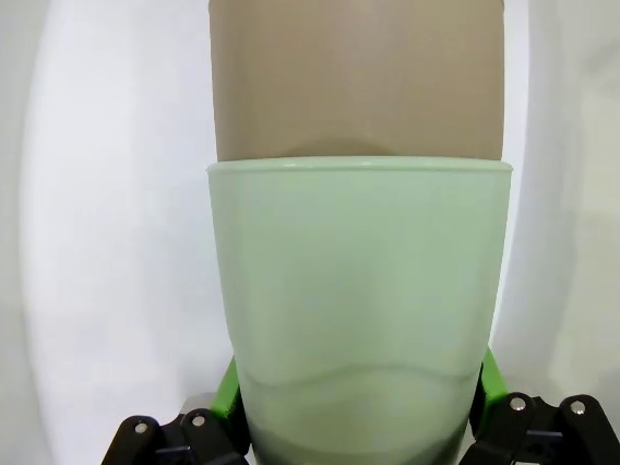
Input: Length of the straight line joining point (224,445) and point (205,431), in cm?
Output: 0.7 centimeters
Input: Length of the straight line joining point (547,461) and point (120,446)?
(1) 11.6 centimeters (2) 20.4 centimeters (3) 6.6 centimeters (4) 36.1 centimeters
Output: (1)
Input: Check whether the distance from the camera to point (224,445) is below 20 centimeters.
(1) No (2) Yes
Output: (2)
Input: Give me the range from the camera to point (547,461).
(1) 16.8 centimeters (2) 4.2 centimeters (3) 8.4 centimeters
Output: (3)
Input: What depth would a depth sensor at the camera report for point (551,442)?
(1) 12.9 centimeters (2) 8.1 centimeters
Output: (2)
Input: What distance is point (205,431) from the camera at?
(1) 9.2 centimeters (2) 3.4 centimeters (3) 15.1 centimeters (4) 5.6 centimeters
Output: (1)
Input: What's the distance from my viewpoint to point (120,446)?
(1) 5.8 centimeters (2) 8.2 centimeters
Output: (2)
